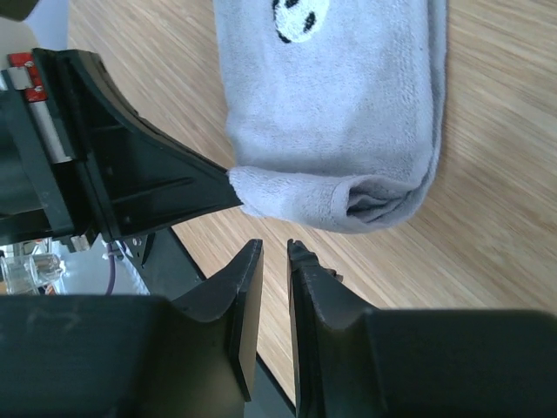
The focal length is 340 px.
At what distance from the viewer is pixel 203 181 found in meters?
0.21

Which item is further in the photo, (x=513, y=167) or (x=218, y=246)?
(x=218, y=246)

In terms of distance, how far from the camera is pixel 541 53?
0.399 feet

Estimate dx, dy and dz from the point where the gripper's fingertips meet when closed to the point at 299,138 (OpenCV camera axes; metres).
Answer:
(0.014, -0.058, 0.047)

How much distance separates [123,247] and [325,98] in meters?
0.36

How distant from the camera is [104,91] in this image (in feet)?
0.57

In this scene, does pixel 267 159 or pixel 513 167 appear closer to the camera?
pixel 513 167

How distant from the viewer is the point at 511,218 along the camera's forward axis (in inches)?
5.35

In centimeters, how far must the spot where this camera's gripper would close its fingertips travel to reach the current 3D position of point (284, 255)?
8.7

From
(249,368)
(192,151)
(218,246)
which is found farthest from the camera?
(218,246)

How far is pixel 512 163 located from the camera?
0.436ft

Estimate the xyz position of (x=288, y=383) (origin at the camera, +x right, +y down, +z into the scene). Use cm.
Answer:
(0.7, 13.1, 25.4)

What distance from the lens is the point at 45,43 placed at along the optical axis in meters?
0.55

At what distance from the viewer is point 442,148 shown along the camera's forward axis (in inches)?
5.93

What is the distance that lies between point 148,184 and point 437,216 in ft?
0.51

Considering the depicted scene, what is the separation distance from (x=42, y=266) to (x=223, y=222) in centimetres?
63.9

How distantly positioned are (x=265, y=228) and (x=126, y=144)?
106 millimetres

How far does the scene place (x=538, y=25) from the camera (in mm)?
121

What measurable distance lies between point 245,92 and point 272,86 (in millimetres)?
23

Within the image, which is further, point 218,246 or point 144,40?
point 144,40

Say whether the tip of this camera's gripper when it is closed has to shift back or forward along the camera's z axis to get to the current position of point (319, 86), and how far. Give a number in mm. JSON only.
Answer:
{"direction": "forward", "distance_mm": 33}

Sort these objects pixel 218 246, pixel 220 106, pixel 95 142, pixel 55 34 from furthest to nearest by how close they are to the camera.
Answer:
pixel 55 34
pixel 218 246
pixel 220 106
pixel 95 142

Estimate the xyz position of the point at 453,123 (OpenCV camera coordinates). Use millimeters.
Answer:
(75, -37, 146)

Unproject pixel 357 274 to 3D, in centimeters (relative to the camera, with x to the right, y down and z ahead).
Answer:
(4.4, 3.8, 19.4)

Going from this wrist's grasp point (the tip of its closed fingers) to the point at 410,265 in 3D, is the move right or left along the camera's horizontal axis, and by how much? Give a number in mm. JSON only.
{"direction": "right", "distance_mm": 68}

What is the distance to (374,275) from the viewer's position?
18.6 cm

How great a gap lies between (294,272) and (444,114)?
0.10 metres
